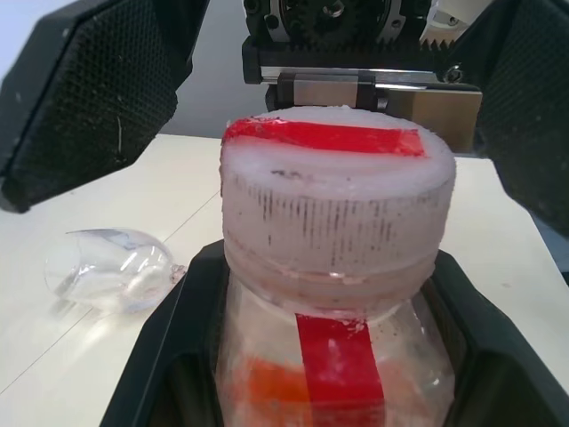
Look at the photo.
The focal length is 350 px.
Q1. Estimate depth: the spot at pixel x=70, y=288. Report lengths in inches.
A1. 11.0 inches

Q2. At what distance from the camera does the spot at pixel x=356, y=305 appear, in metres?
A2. 0.058 metres

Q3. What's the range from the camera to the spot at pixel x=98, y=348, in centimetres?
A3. 26.3 centimetres

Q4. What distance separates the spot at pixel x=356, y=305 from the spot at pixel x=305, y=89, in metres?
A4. 0.073 metres

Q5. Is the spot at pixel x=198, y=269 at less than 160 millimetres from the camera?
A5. yes

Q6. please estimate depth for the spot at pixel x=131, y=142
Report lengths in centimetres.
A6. 7.2 centimetres

